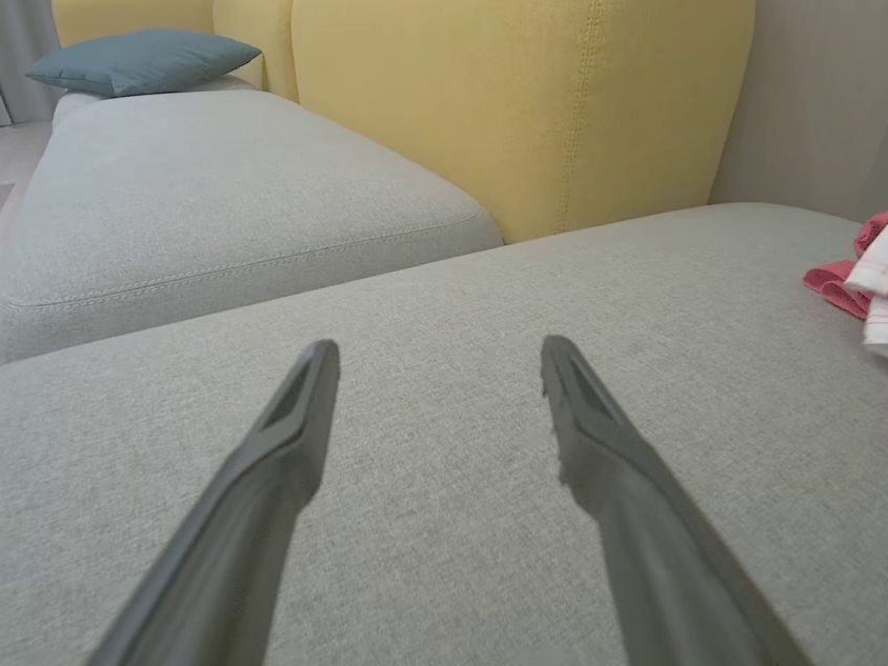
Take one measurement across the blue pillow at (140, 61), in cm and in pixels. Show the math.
True size ≈ 66.6 cm
Edge pixels: (27, 72), (259, 51)
Apparent size = √((259 − 27)² + (72 − 51)²) = 233 px
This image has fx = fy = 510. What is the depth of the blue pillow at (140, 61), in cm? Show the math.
Depth = focal length × true size ÷ apparent size = 510 × 66.6 ÷ 233 = 145.8 cm
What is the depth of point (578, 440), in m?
0.081
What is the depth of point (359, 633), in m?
0.161
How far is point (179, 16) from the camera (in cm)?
227.1
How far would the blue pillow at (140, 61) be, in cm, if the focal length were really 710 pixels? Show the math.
Depth = focal length × true size ÷ apparent size = 710 × 66.6 ÷ 233 = 202.9 cm
